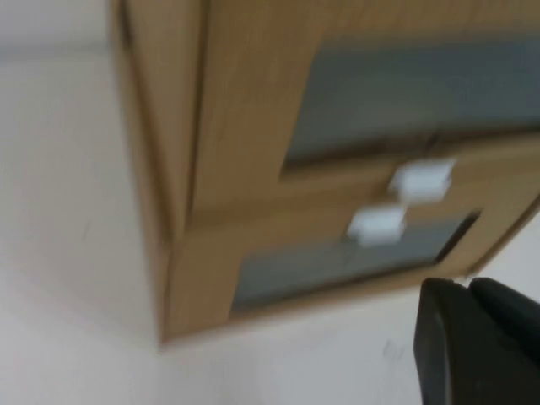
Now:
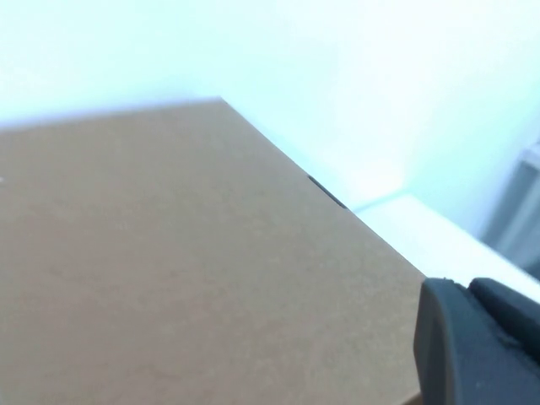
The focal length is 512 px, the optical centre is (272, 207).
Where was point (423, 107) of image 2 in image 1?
out of view
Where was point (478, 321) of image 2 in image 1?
on the gripper
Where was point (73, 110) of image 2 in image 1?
out of view
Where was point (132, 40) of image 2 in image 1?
out of view
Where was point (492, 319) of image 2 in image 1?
on the gripper
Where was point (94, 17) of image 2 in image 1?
out of view
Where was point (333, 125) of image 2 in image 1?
out of view
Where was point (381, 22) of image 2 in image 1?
out of view
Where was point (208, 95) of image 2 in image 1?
out of view
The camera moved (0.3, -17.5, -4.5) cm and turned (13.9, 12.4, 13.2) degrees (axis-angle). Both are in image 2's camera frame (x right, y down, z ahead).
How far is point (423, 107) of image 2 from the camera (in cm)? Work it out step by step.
Match in image 1: out of view, so can't triangulate
Depth by eye ≈ 84.7 cm
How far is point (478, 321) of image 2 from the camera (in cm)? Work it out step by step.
Match in image 1: it moves with the camera, so can't triangulate
Depth by eye ≈ 9.4 cm
